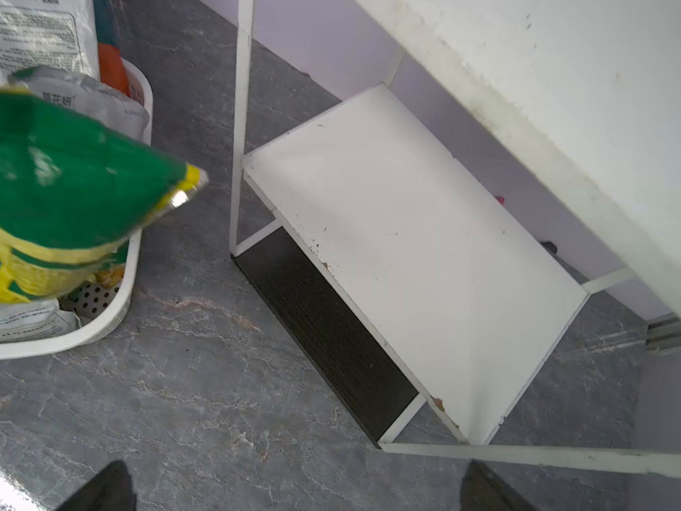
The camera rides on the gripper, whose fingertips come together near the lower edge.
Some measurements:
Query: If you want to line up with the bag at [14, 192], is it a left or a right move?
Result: left
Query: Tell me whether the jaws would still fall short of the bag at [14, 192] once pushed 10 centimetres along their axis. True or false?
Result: False
